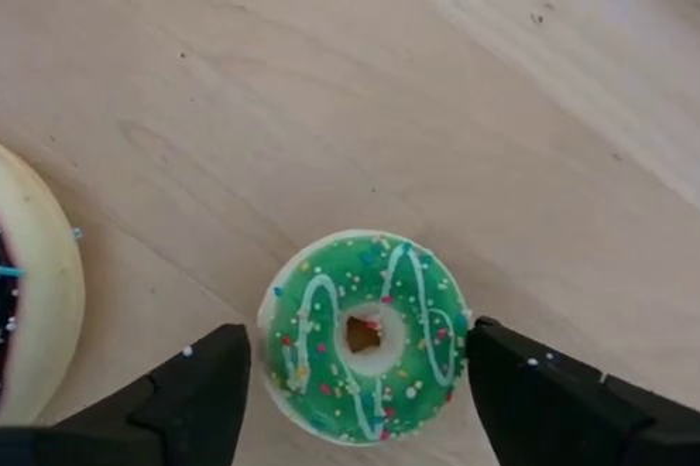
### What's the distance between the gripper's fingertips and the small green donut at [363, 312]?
1.0 centimeters

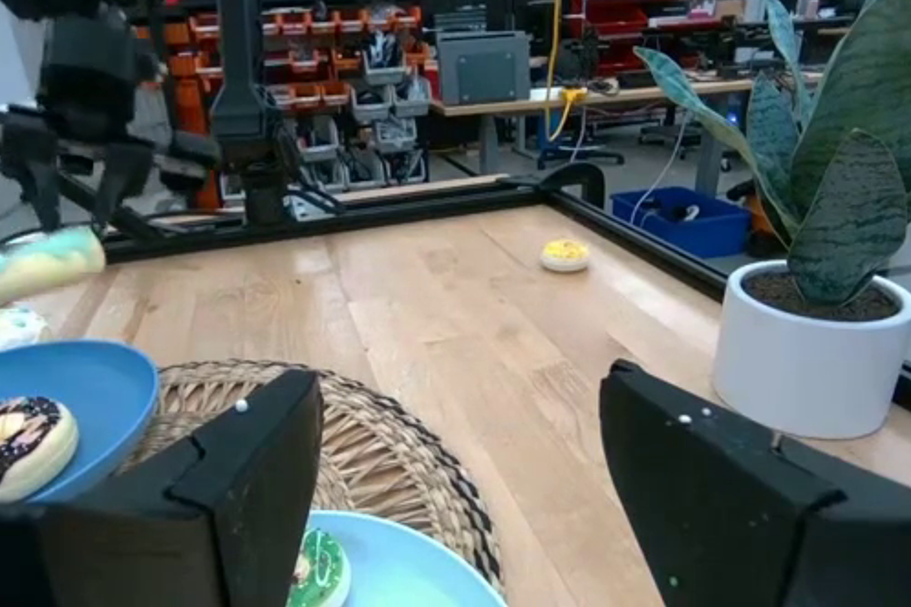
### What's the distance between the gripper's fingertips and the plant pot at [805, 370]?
30.5 centimeters

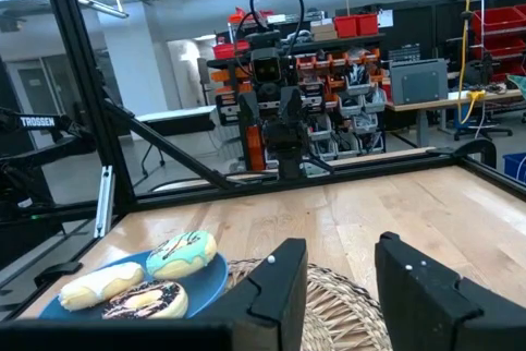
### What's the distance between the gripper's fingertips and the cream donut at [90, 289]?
36.1 centimeters

